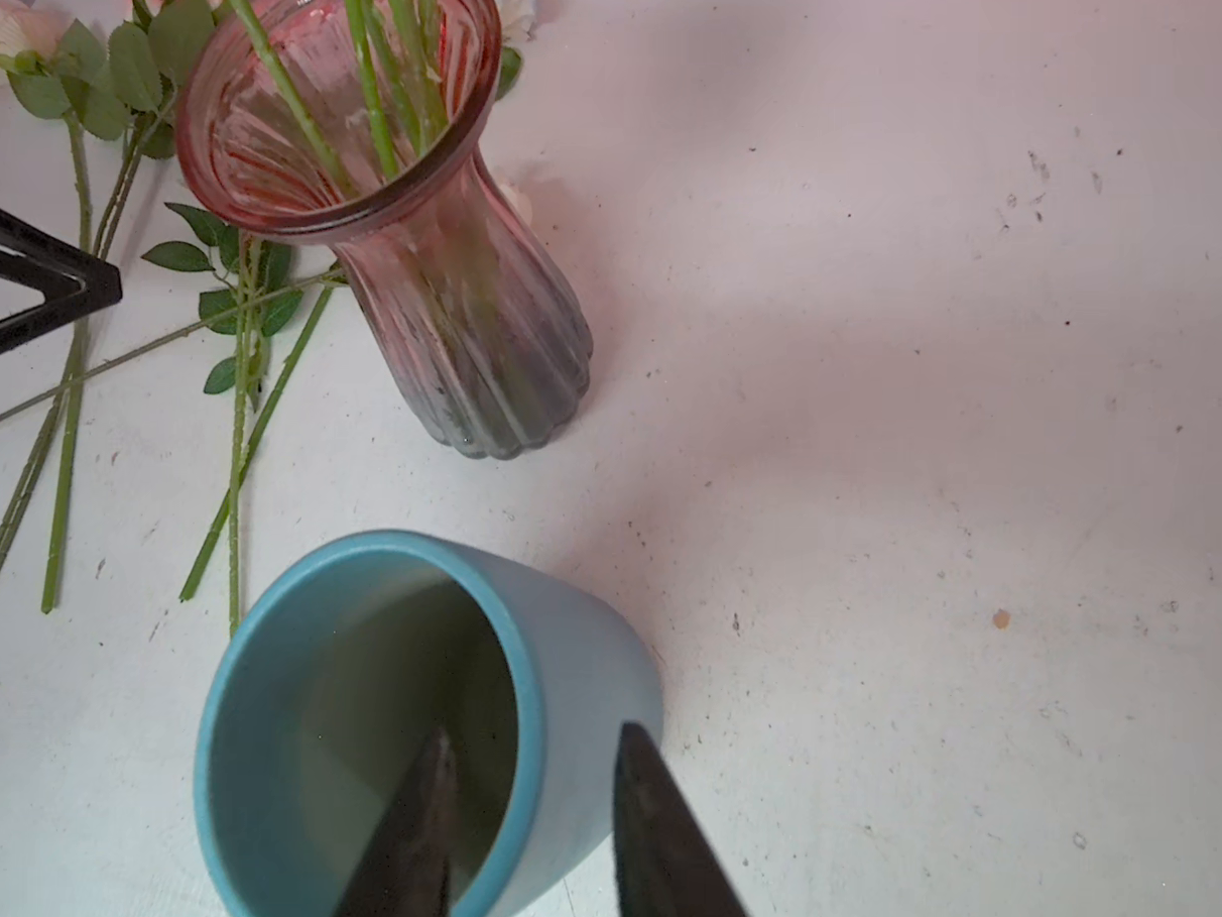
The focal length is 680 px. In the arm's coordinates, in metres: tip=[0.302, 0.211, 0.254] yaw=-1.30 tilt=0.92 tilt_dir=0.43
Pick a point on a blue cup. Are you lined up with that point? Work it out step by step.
Blue cup: at (308, 734)
Where the gripper would land if it went straight down: (562, 755)
Offset right in the image ≈ -0.067 m
Offset up in the image ≈ 0.002 m
Image right, in the arm's axes = (cos(yaw), sin(yaw)) = (cos(-1.30), sin(-1.30)) = (0.267, -0.964)
Image up, in the arm's axes = (-sin(yaw), cos(yaw)) = (0.964, 0.267)
Move = offset right × image right + offset up × image up = -0.067 × (0.267, -0.964) + 0.002 × (0.964, 0.267) = (-0.016, 0.065) m
New position = tip + move = (0.302, 0.211) + (-0.016, 0.065) = (0.286, 0.276) m
Length of the move = √((-0.016)² + 0.065²) = 0.067 m
Lined up (within 0.02 m)? 0.067 ≥ 0.02, so no
